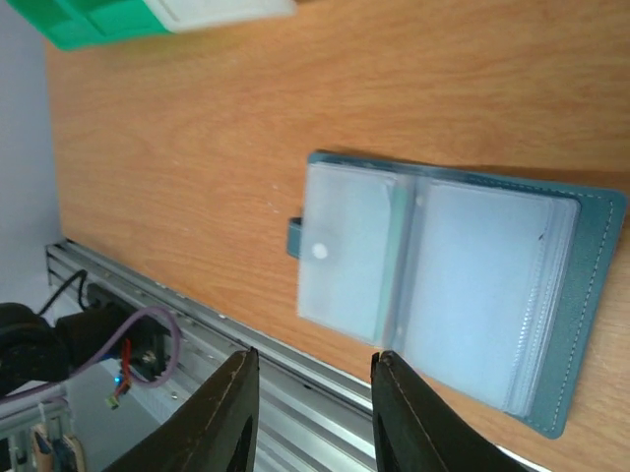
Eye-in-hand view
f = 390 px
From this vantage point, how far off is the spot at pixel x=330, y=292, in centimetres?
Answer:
22.1
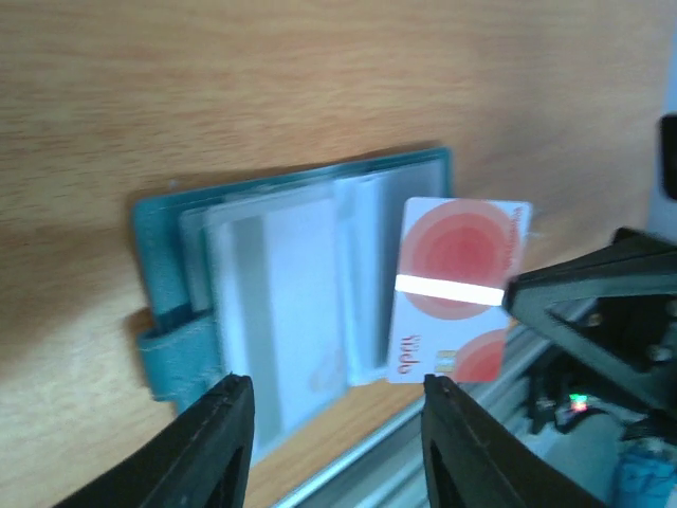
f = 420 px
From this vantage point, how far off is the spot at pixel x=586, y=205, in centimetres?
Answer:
38.5
